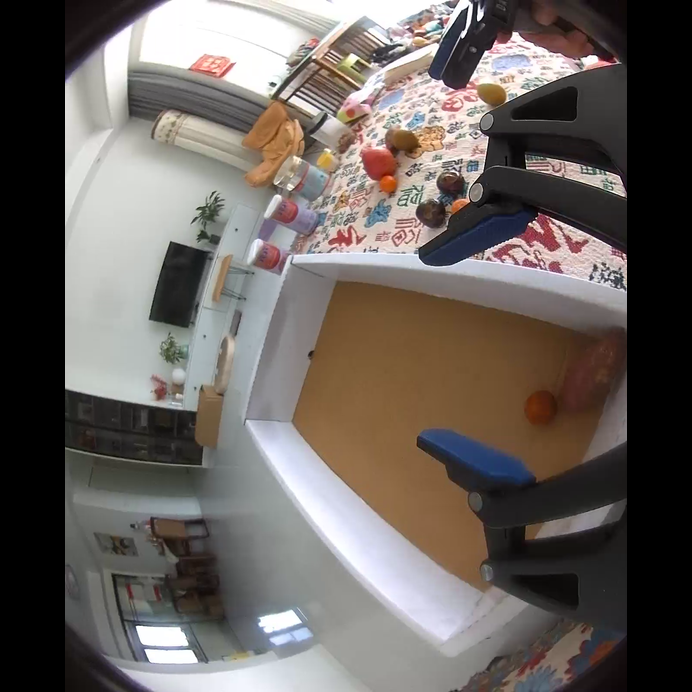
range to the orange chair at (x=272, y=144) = 183.5 cm
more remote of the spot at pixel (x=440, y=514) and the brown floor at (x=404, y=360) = the brown floor at (x=404, y=360)
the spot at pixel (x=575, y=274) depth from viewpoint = 19.0 cm
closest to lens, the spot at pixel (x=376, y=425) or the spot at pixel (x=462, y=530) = the spot at pixel (x=462, y=530)
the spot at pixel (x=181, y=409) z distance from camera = 255.7 cm
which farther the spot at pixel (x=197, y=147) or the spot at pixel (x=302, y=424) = the spot at pixel (x=197, y=147)
